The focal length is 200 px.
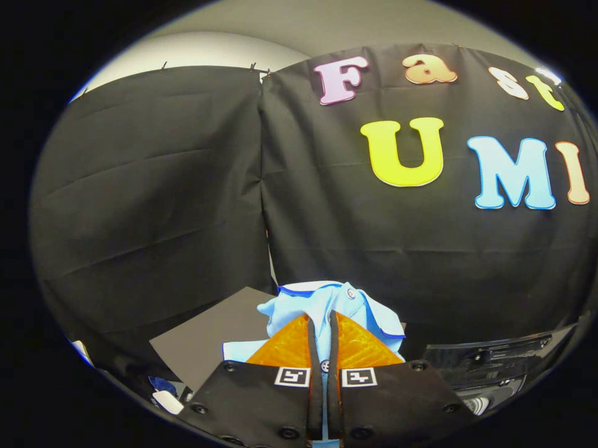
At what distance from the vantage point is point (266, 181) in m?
0.917

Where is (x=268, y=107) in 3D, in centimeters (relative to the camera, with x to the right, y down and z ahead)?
(-17.6, -65.9, 85.4)

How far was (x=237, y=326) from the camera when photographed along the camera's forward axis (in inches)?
13.17

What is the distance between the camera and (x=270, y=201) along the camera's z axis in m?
0.927

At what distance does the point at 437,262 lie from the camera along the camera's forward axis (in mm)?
636

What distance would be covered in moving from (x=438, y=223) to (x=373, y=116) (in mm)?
551

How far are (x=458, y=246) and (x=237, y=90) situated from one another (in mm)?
1291

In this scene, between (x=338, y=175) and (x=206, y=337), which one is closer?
(x=206, y=337)

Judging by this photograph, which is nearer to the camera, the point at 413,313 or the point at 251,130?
the point at 413,313

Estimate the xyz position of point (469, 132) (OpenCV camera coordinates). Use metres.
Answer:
(0.598, -0.405, 0.470)

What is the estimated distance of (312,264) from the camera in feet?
3.007

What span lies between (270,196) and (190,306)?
66.2cm

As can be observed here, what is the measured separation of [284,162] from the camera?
0.870 m

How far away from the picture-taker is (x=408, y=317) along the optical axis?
726mm

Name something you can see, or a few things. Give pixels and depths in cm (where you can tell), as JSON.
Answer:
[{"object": "light-blue shirt", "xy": [322, 305]}, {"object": "flat dark-grey panel", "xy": [210, 339], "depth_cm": 29.5}]

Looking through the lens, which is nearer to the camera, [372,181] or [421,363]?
[421,363]

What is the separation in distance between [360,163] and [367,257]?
447mm

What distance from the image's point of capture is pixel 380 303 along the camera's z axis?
801 mm
